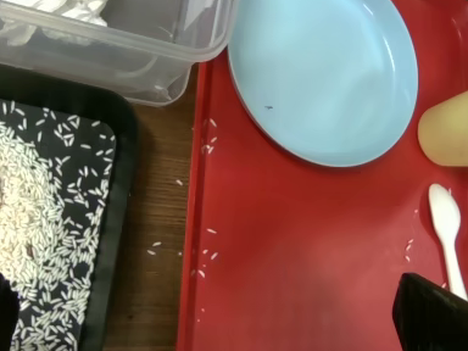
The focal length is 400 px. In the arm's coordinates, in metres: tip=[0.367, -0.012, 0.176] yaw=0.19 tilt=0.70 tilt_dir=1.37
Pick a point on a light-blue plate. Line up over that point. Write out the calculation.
Light-blue plate: at (322, 55)
Spot straight below the gripper: (122, 252)
Gap right in the picture ~ 0.165 m
Gap up in the picture ~ 0.165 m
Picture right, in the arm's axes = (cos(yaw), sin(yaw)) = (cos(0.19), sin(0.19)) = (0.982, 0.189)
Picture up, in the arm's axes = (-sin(yaw), cos(yaw)) = (-0.189, 0.982)
Move = gap right * picture right + gap up * picture up = 0.165 * (0.982, 0.189) + 0.165 * (-0.189, 0.982) = (0.131, 0.193) m
Target = tip + move = (0.367, -0.012) + (0.131, 0.193) = (0.498, 0.181) m
Distance to move = sqrt(0.131**2 + 0.193**2) = 0.233 m
Lined up before the move (within 0.02 m)? 0.233 >= 0.02, so no
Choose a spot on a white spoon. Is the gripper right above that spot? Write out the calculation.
White spoon: at (446, 218)
Spot straight below the gripper: (122, 252)
Gap right in the picture ~ 0.289 m
Gap up in the picture ~ 0.026 m
Picture right, in the arm's axes = (cos(yaw), sin(yaw)) = (cos(0.19), sin(0.19)) = (0.982, 0.189)
Picture up, in the arm's axes = (-sin(yaw), cos(yaw)) = (-0.189, 0.982)
Move = gap right * picture right + gap up * picture up = 0.289 * (0.982, 0.189) + 0.026 * (-0.189, 0.982) = (0.279, 0.080) m
Target = tip + move = (0.367, -0.012) + (0.279, 0.080) = (0.646, 0.068) m
Distance to move = sqrt(0.279**2 + 0.080**2) = 0.290 m
Lined up (within 0.02 m)? 0.290 >= 0.02, so no
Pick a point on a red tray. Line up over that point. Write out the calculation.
Red tray: at (315, 224)
Spot straight below the gripper: (122, 252)
Gap right in the picture ~ 0.154 m
Gap up in the picture ~ 0.019 m
Picture right, in the arm's axes = (cos(yaw), sin(yaw)) = (cos(0.19), sin(0.19)) = (0.982, 0.189)
Picture up, in the arm's axes = (-sin(yaw), cos(yaw)) = (-0.189, 0.982)
Move = gap right * picture right + gap up * picture up = 0.154 * (0.982, 0.189) + 0.019 * (-0.189, 0.982) = (0.148, 0.048) m
Target = tip + move = (0.367, -0.012) + (0.148, 0.048) = (0.515, 0.036) m
Distance to move = sqrt(0.148**2 + 0.048**2) = 0.156 m
Lined up before the move (within 0.02 m)? 0.156 >= 0.02, so no
